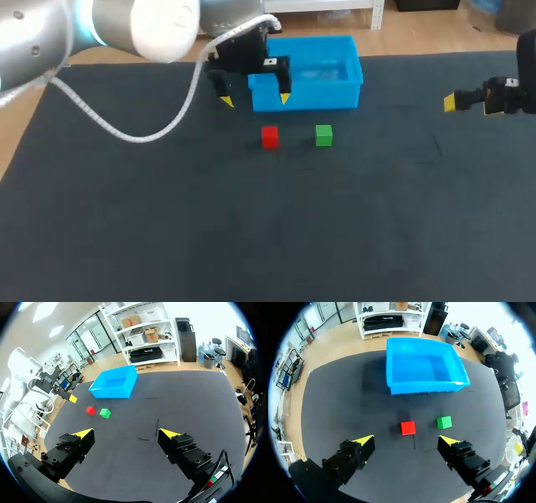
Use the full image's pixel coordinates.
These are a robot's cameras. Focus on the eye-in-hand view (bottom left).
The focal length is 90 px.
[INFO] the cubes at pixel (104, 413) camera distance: 34.5 cm.
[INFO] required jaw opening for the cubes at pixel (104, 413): 4.6 cm.
